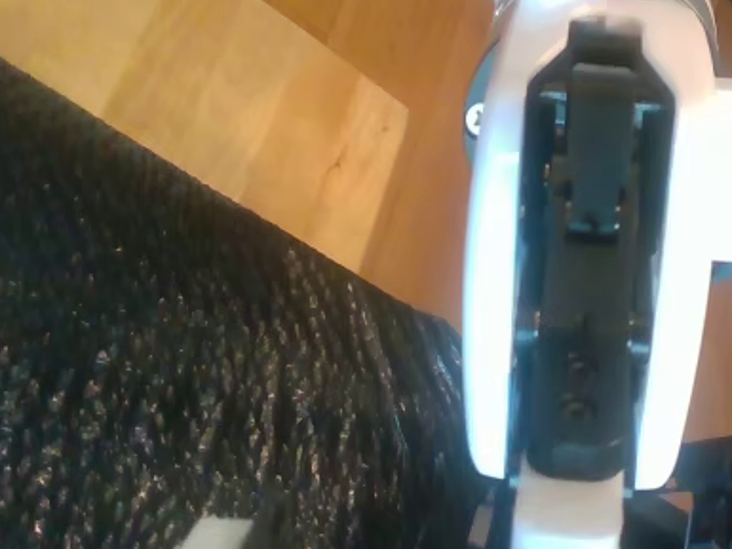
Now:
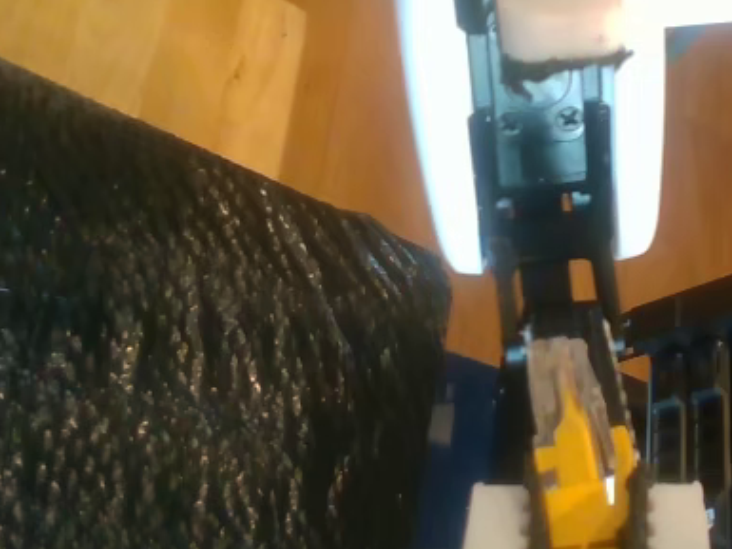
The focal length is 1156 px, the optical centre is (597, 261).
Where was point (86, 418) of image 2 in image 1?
[156, 493]
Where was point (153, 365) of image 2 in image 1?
[225, 448]
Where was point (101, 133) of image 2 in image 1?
[213, 221]
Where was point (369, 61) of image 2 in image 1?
[447, 129]
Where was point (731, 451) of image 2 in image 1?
out of view
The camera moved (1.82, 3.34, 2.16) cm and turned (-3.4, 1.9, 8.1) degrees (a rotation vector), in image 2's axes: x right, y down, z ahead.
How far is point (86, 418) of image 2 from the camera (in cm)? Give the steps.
Same point in image 1: (156, 493)
Lens distortion: small
Corrected for the turn = (156, 493) rotated by (3.4, -1.9, -8.1) degrees = (150, 487)
Parallax in y = 487 − 418 = 69 px
Pixels from centre = 487 − 261 = 226 px
Depth = (focal length × move down − pixels from centre × move ahead) ÷ parallax = (1156 × 3.34 − 226 × 2.16) ÷ 69 = (3861.04 − 488.16) ÷ 69 = 3372.88 ÷ 69 = 48.9 cm
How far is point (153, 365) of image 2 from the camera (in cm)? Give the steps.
Same point in image 1: (225, 448)
Lens distortion: small
Corrected for the turn = (225, 448) rotated by (3.4, -1.9, -8.1) degrees = (211, 433)
Parallax in y = 433 − 365 = 68 px
Pixels from centre = 433 − 261 = 172 px
Depth = (focal length × move down − pixels from centre × move ahead) ÷ parallax = (1156 × 3.34 − 172 × 2.16) ÷ 68 = (3861.04 − 371.52) ÷ 68 = 3489.52 ÷ 68 = 51.3 cm
